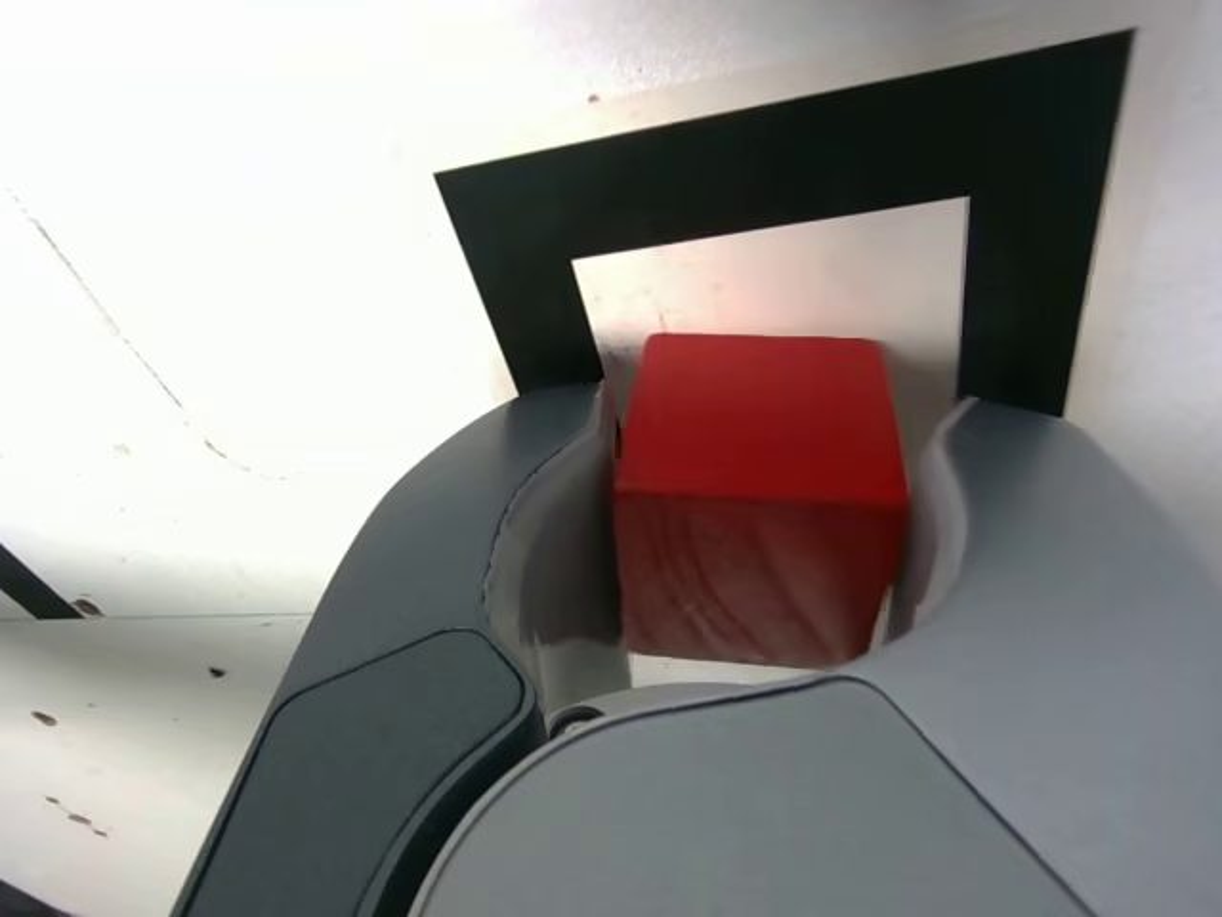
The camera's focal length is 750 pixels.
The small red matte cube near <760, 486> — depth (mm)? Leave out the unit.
103
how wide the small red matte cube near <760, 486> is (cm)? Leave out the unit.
3.9
